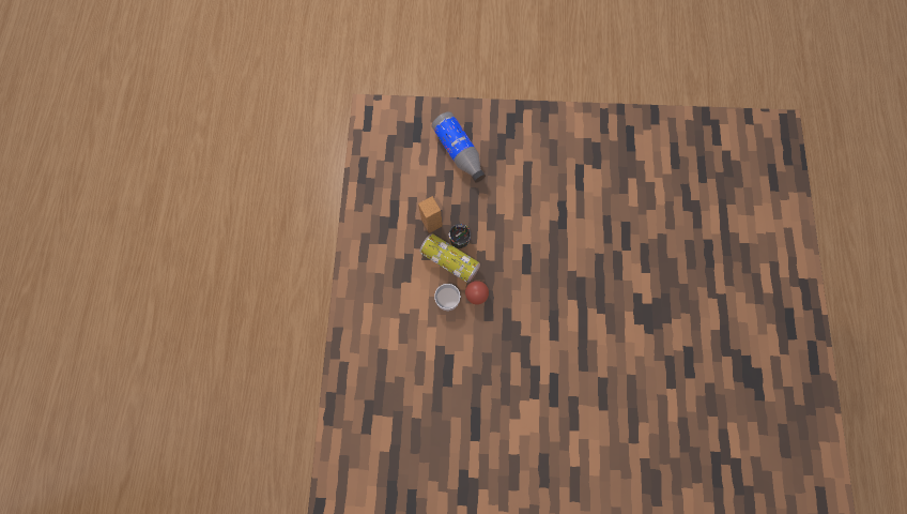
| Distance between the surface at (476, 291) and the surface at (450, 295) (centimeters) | 7.3 centimetres |
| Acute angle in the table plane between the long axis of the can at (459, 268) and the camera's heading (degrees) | 55° |
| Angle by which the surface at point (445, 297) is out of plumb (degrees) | 89° |
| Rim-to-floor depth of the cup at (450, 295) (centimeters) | 3.5 centimetres |
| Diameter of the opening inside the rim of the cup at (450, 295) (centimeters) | 5.3 centimetres |
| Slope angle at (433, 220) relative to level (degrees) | 89° |
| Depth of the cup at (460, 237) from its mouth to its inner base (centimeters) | 3.2 centimetres |
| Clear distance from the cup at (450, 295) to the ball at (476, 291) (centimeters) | 1.2 centimetres |
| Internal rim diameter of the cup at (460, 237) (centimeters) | 4.5 centimetres |
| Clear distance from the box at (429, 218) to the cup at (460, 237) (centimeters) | 2.6 centimetres |
